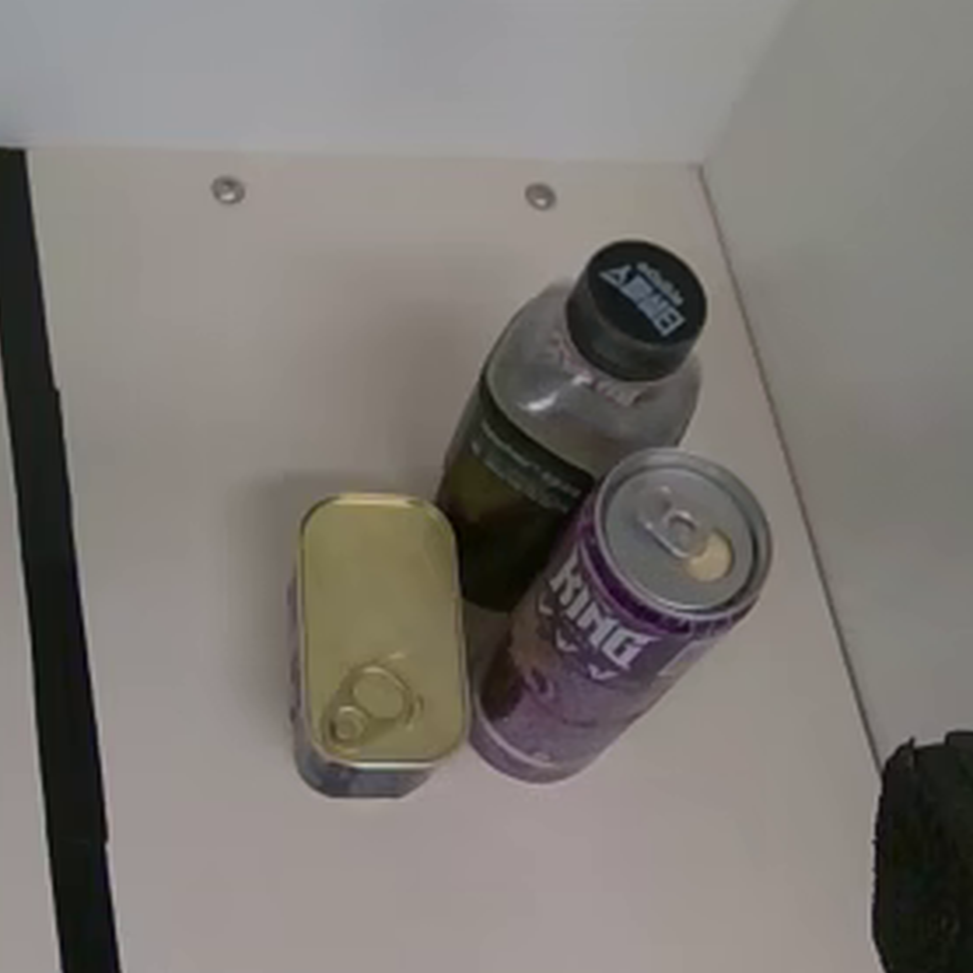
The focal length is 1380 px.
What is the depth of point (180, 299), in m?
0.552
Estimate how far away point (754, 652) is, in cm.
56.5
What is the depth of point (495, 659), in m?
0.484
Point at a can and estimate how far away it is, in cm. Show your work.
Position in the image: (659, 568)
Edges: (546, 568), (680, 675)
Size in the image = sqrt((680 - 546)^2 + (675 - 568)^2) = 171 px
Physical size: about 5.1 cm
Distance = focal length * physical size / size in the image = 1380 * 5.1 / 171 = 41.2 cm
